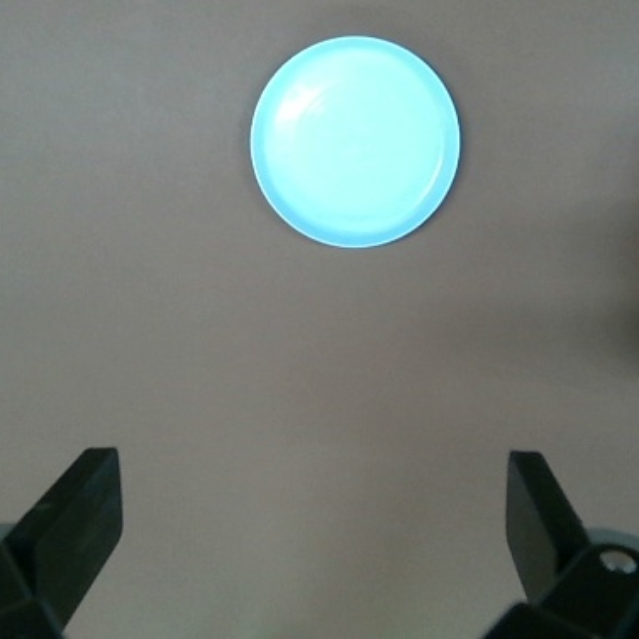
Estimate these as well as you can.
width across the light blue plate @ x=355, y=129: 18 centimeters
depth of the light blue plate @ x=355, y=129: 59 centimeters
